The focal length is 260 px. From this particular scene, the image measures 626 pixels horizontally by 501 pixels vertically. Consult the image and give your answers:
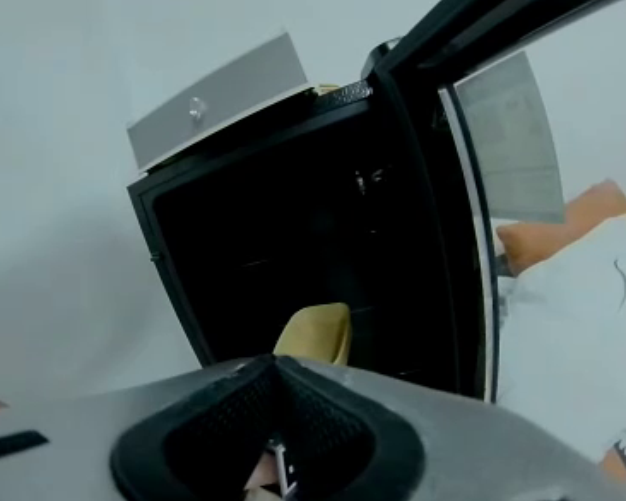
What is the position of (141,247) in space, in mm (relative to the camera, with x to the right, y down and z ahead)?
(-486, -5, 636)

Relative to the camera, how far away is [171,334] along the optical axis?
2.214 ft

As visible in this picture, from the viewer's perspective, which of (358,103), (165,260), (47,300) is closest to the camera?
(358,103)

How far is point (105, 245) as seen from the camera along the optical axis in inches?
20.93

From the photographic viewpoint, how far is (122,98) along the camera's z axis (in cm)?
54.1

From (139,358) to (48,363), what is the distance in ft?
0.767

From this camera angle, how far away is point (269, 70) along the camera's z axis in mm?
226

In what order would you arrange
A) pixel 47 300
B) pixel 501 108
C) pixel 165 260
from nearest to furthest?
pixel 501 108 → pixel 165 260 → pixel 47 300

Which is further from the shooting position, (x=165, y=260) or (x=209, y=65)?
(x=209, y=65)

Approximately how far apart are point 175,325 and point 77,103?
2.366 ft

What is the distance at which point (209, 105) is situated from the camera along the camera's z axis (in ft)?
0.809

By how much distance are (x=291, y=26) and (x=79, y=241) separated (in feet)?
2.380

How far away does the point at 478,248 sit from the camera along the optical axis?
204mm

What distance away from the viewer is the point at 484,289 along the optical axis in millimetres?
210

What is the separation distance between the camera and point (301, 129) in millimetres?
261

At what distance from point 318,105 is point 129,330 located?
0.671 m

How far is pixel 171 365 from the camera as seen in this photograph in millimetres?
652

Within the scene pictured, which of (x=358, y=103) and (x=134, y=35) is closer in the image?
(x=358, y=103)

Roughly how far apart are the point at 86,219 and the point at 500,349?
2.623ft

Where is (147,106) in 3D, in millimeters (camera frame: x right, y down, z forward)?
(-438, -391, 550)

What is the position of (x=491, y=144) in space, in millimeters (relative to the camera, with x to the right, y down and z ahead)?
(136, -76, 169)

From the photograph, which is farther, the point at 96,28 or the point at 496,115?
the point at 96,28

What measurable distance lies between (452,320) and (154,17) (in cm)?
94.6
